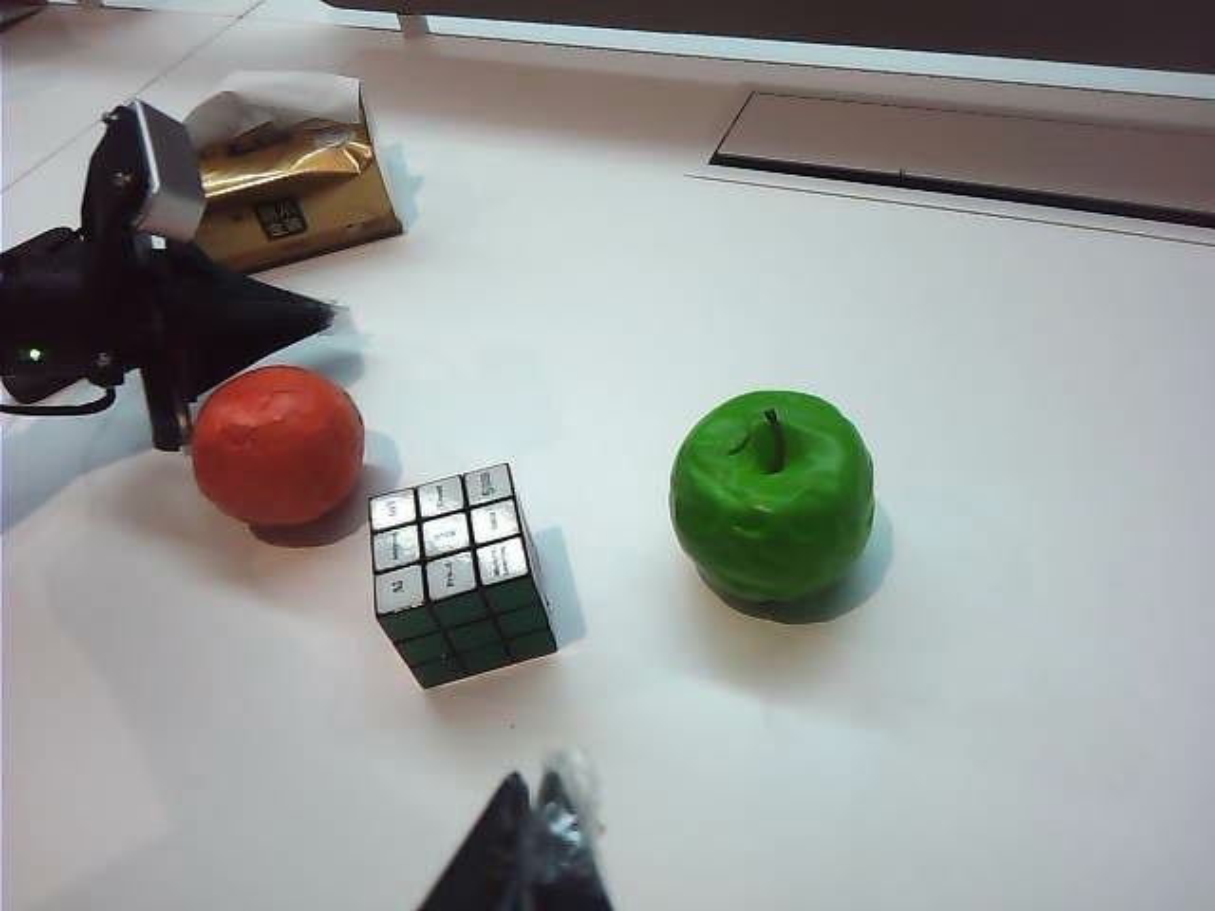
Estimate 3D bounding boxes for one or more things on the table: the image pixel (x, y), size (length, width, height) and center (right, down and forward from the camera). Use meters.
- green apple: [773, 492], [0.071, 0.067, 0.070], [0.064, 0.026, 0.337] m
- rubik's cube: [458, 593], [0.058, 0.058, 0.058], [-0.055, 0.050, 0.346] m

